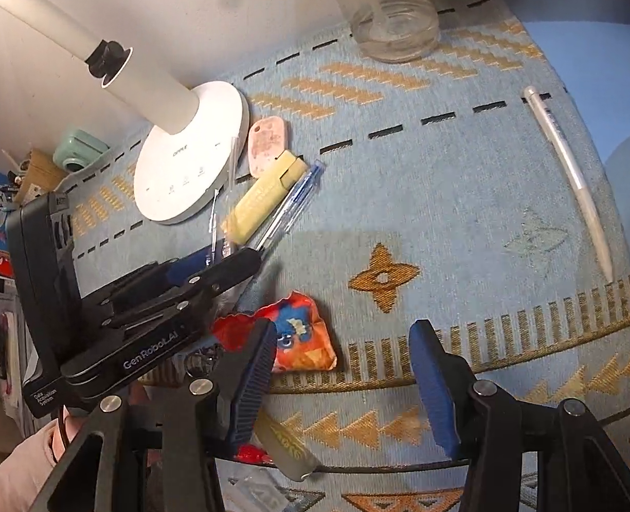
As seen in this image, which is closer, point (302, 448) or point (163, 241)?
point (302, 448)

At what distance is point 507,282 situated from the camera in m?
0.159

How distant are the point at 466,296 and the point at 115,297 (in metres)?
0.221

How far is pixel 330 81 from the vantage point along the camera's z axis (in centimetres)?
24.0

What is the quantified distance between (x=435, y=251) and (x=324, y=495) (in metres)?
0.184

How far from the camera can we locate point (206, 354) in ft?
0.755

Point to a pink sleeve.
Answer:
[2, 495]

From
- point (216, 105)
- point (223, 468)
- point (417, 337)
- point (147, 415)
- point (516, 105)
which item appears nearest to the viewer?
point (147, 415)

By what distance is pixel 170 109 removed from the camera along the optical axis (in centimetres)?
26.3

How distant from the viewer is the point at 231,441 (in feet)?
0.218

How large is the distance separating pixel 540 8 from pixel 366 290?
30.9 centimetres

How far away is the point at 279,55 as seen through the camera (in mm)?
273

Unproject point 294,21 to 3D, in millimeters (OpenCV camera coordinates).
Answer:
(-24, -222, 241)

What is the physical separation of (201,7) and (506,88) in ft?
0.870

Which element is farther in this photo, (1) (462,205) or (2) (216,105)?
(2) (216,105)

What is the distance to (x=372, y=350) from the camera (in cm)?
18.5

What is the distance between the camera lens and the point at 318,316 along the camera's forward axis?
0.193m

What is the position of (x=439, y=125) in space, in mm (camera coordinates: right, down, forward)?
(85, -91, 194)
